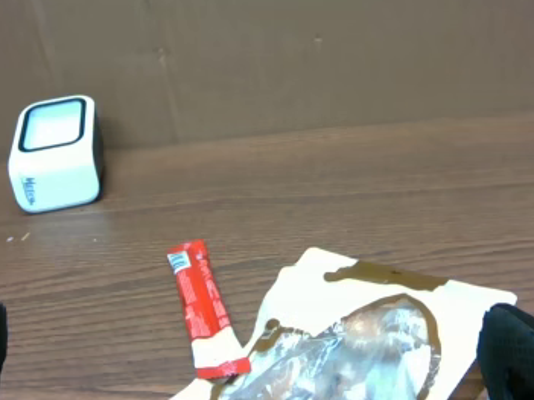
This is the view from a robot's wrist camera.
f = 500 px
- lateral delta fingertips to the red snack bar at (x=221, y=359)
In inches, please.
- Left 0.6 in.
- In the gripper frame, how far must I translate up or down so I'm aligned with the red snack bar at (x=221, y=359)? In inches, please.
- Down 6.9 in.
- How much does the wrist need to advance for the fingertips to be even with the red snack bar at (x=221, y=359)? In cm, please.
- Roughly 15.1 cm.
